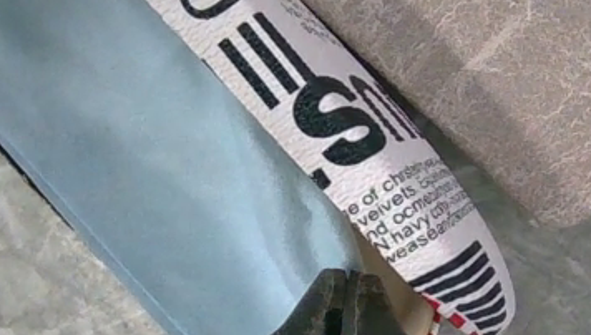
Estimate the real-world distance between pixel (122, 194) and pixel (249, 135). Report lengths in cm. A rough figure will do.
About 4 cm.
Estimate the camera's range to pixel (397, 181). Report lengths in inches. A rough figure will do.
About 5 in.
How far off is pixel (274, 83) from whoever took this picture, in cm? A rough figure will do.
About 12 cm.
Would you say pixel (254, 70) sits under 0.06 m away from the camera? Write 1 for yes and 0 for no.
0
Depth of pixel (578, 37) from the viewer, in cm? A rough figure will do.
About 15 cm.
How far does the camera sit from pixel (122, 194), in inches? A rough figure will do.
About 7 in.
